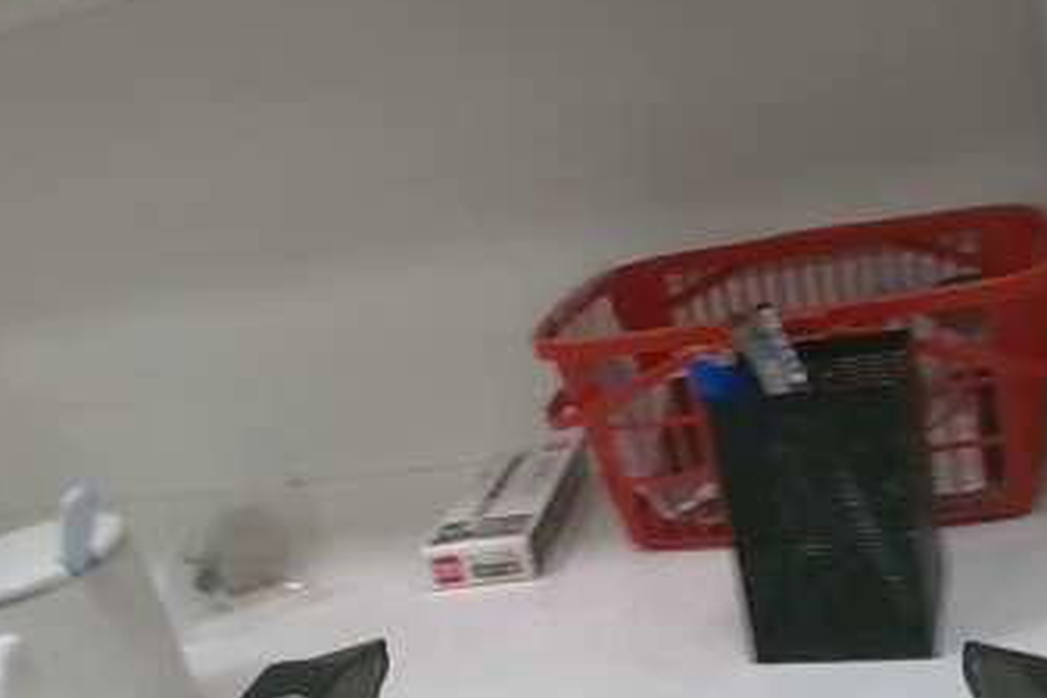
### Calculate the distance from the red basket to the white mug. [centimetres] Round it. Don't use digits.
Thirty-eight centimetres

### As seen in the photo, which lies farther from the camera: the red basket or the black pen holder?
The red basket

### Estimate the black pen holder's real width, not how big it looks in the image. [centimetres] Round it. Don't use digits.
Seven centimetres

